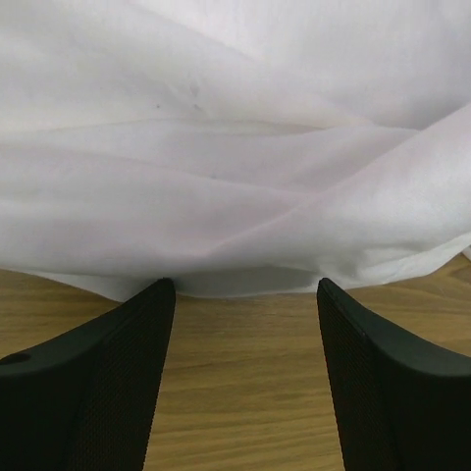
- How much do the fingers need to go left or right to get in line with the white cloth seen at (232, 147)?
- left 4 millimeters
